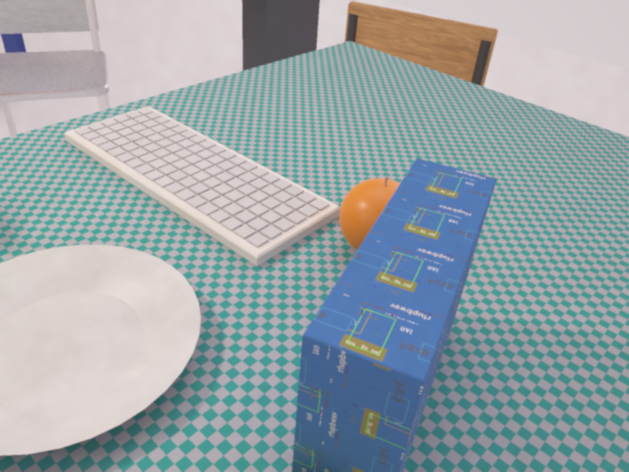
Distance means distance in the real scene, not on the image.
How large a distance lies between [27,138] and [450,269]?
62.6cm

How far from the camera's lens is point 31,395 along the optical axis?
0.41 m

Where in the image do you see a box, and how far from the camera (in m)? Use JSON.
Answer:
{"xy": [388, 325], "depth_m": 0.276}

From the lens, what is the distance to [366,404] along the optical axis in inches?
10.85

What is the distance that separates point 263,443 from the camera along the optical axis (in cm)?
39.1

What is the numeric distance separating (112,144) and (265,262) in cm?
28.4

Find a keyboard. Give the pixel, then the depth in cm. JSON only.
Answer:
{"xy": [206, 182], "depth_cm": 63.2}

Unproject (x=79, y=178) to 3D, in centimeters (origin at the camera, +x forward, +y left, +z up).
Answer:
(65.4, 27.8, 6.8)

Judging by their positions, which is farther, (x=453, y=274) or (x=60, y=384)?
(x=60, y=384)

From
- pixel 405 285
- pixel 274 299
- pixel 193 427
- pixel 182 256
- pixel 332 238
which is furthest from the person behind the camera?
pixel 332 238

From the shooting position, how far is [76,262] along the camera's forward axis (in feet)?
1.67

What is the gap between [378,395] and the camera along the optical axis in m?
0.27

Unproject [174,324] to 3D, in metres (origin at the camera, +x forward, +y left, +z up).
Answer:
(0.457, 0.115, -0.073)

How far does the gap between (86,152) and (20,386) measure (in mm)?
363

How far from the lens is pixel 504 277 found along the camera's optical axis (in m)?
0.56

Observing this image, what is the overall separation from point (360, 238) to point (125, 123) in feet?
1.29

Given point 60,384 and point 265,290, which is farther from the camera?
point 265,290

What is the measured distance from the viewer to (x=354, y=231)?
0.54 m

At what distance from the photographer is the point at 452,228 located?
1.144 ft
